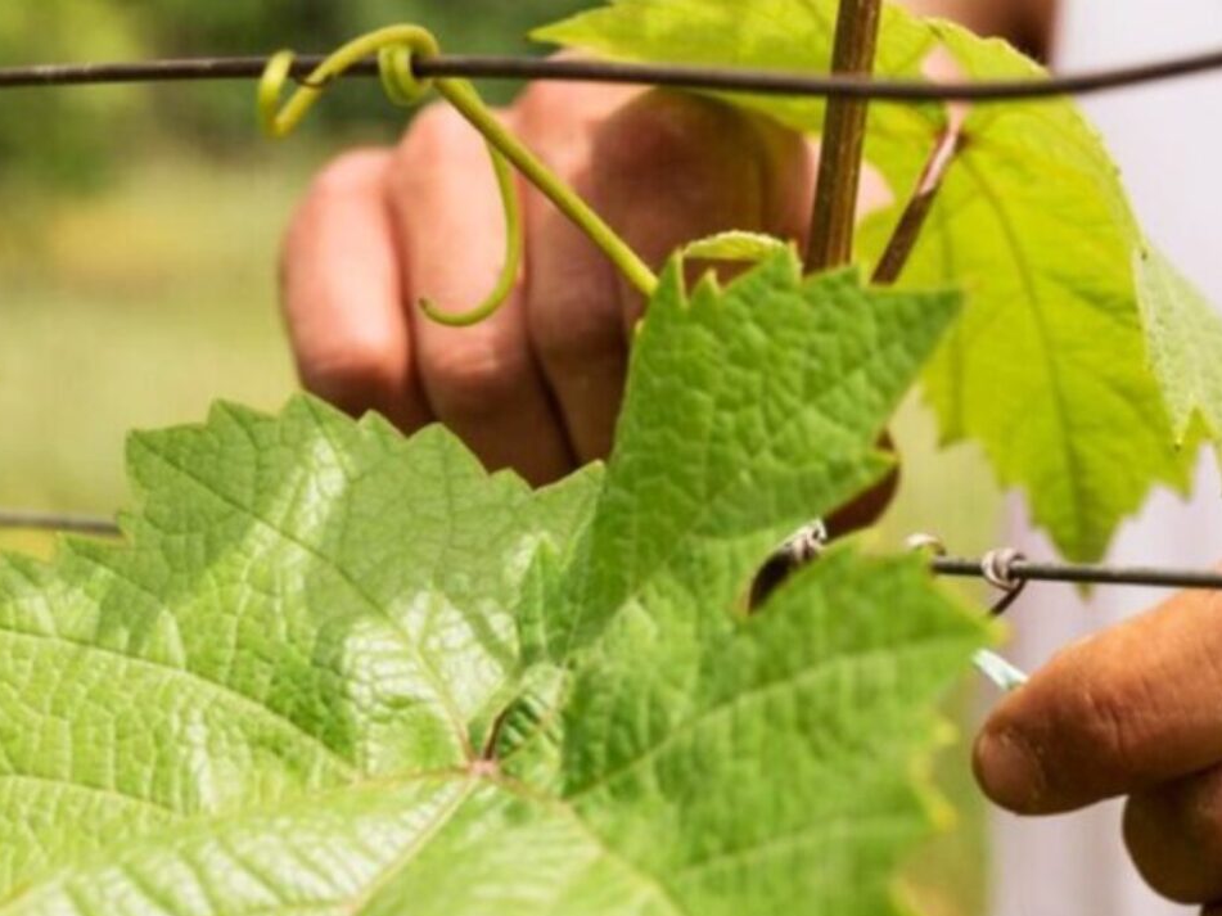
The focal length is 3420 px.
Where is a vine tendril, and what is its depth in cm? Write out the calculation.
Position in the image: (479, 118)
Edge pixels: (279, 52), (652, 293)
Apparent span = √((652 − 279)² + (293 − 52)²) = 444 px
Actual span ≈ 6.3 cm
Distance = focal length × actual span ÷ apparent span = 3420 × 6.3 ÷ 444 = 48.5 cm
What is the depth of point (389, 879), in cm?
44.0
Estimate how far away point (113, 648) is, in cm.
46.6
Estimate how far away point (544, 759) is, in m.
0.451
